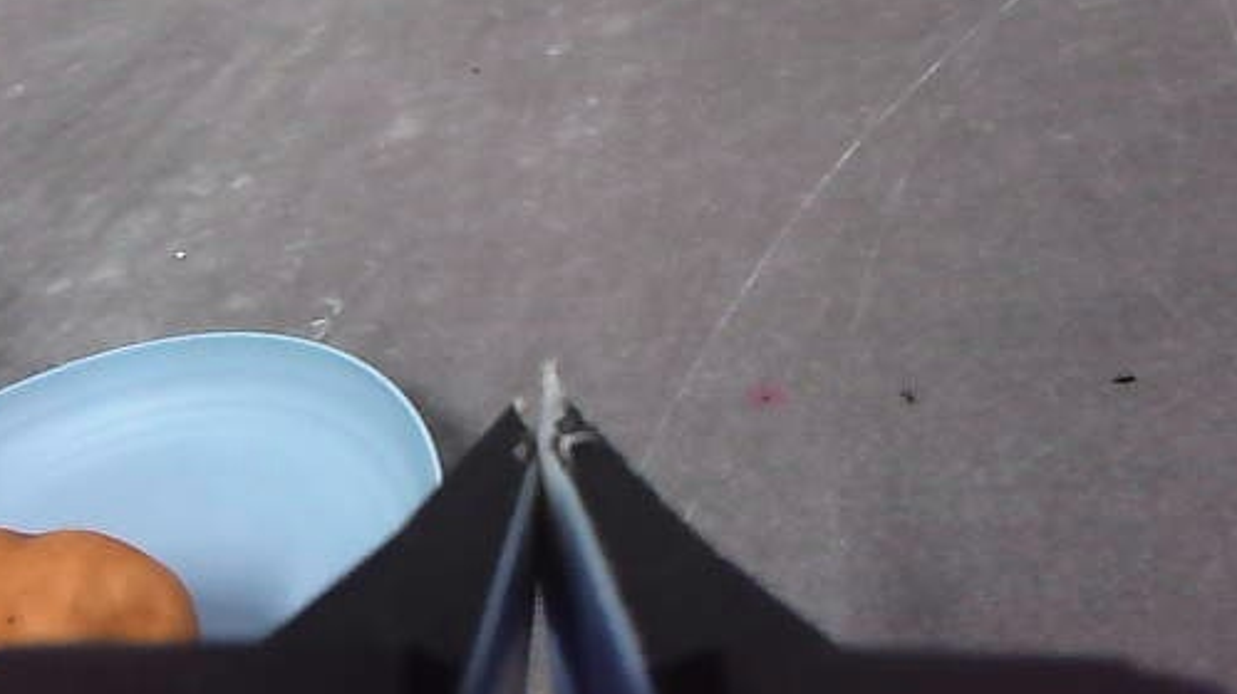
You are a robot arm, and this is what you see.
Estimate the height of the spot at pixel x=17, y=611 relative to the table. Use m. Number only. 0.051
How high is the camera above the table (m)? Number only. 0.216
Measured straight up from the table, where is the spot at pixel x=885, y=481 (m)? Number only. 0.000
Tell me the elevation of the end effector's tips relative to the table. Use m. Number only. 0.124
